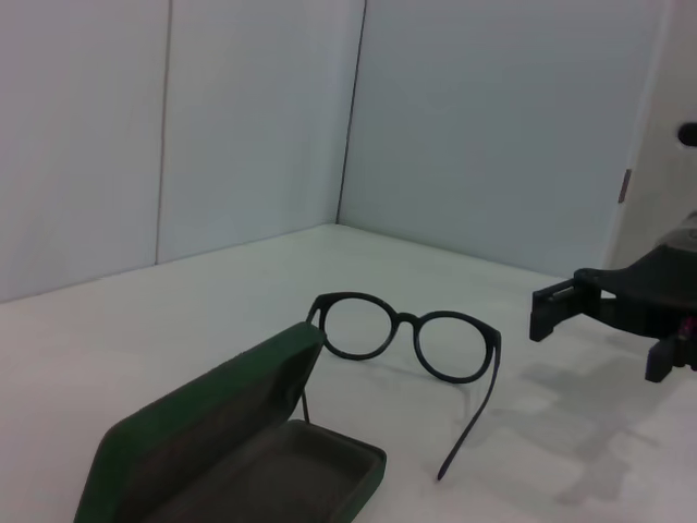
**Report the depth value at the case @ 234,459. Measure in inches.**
13.5in, roughly.

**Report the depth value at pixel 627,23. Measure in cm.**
79.0cm from the camera.

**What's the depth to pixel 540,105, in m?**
Maybe 0.850m.

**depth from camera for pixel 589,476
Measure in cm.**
Approximately 40.9cm.

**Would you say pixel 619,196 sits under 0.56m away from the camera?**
No

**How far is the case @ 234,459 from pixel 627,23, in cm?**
Just about 70.9cm.

